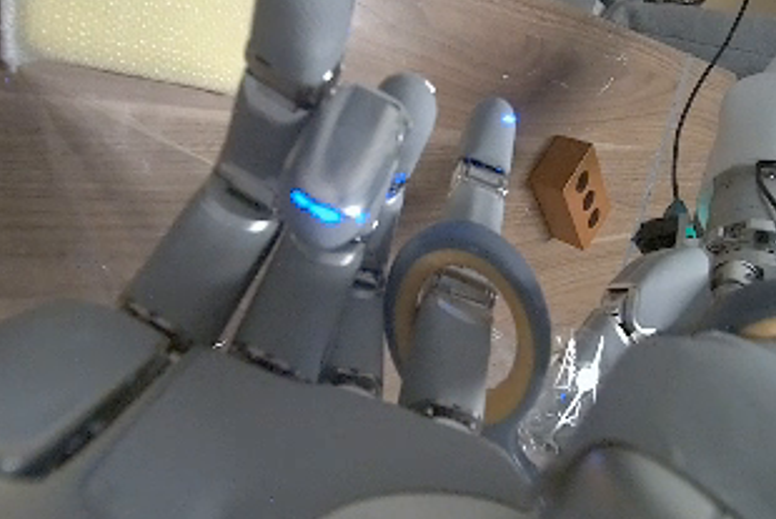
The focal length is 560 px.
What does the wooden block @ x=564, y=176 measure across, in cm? 6.8 centimeters
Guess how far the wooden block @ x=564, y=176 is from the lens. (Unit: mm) 515 millimeters
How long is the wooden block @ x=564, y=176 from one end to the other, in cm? 11.3 centimeters
